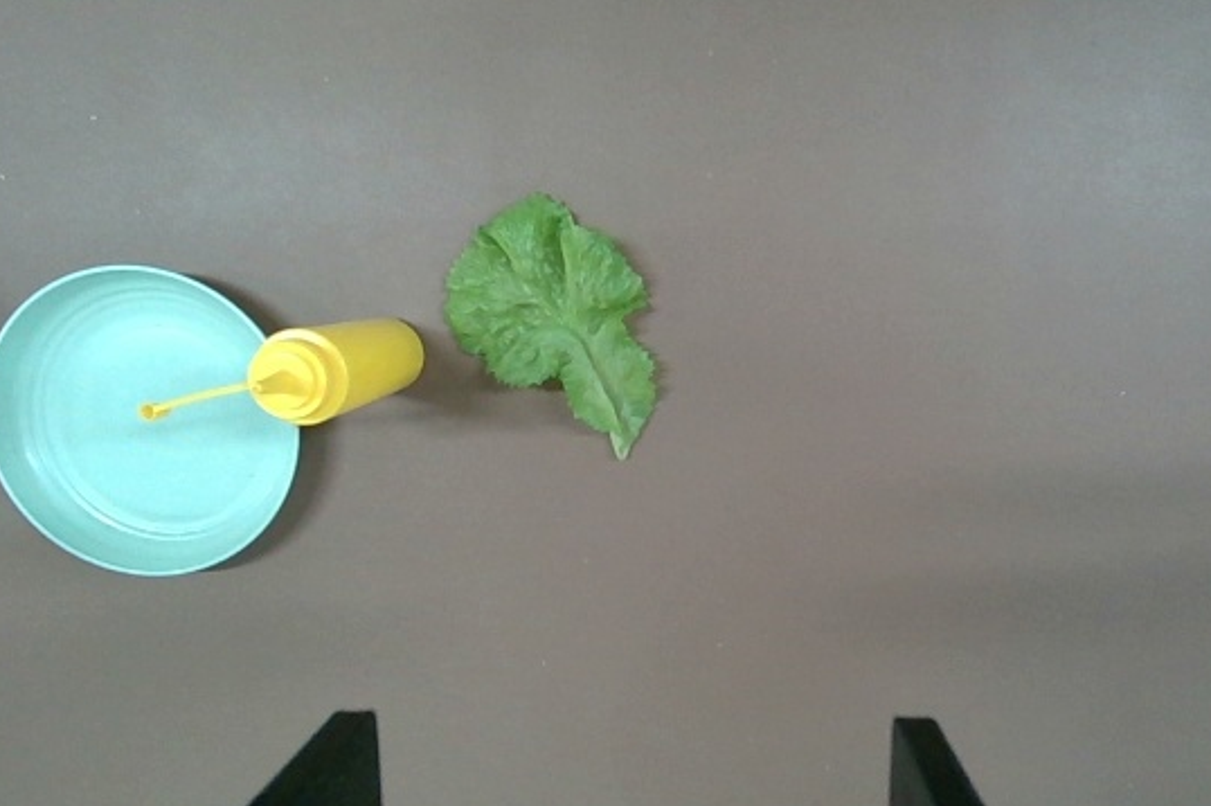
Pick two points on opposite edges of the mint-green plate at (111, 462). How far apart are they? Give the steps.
True size ~ 19.7 cm
Edges: (79, 273), (191, 570)
Size in pixels = sqrt((191 - 79)**2 + (570 - 273)**2) = 317 px
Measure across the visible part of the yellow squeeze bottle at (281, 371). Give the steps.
True size ~ 4.2 cm
Edges: (277, 332), (286, 420)
Size in pixels = sqrt((286 - 277)**2 + (420 - 332)**2) = 88 px
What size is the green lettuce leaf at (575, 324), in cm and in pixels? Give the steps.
True size ~ 14.7 cm
Edges: (467, 247), (658, 383)
Size in pixels = sqrt((658 - 467)**2 + (383 - 247)**2) = 234 px
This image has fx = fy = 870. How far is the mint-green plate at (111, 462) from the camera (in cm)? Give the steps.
Depth = focal length * true size / size in pixels = 870 * 19.7 / 317 = 54.1 cm
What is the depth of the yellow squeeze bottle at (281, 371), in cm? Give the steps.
Depth = focal length * true size / size in pixels = 870 * 4.2 / 88 = 41.5 cm
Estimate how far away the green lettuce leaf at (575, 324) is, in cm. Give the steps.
Depth = focal length * true size / size in pixels = 870 * 14.7 / 234 = 54.7 cm
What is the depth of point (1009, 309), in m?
0.557
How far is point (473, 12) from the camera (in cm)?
52.8
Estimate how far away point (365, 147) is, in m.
0.541
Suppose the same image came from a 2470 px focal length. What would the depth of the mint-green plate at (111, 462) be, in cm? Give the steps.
Depth = focal length * true size / size in pixels = 2470 * 19.7 / 317 = 153.5 cm
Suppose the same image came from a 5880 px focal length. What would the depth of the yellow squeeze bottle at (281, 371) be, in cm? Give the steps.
Depth = focal length * true size / size in pixels = 5880 * 4.2 / 88 = 280.6 cm
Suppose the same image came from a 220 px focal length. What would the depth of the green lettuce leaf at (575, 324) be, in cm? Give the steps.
Depth = focal length * true size / size in pixels = 220 * 14.7 / 234 = 13.8 cm
